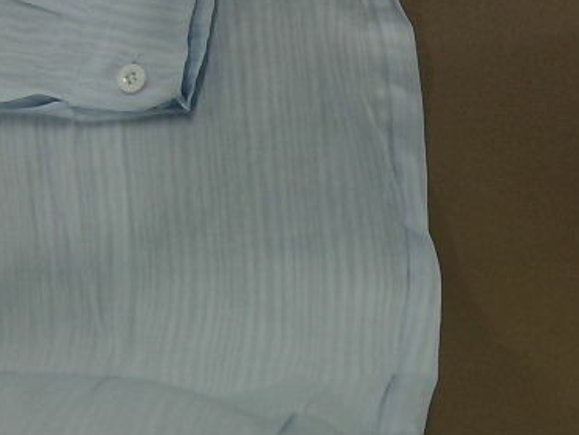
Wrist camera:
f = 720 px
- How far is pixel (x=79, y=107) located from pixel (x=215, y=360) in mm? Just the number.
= 123
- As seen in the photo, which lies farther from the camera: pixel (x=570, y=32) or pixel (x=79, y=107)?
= pixel (x=79, y=107)
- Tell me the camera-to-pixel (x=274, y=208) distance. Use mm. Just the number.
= 295
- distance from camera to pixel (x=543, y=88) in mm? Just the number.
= 273
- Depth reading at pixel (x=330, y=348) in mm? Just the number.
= 294
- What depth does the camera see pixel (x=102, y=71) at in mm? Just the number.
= 312
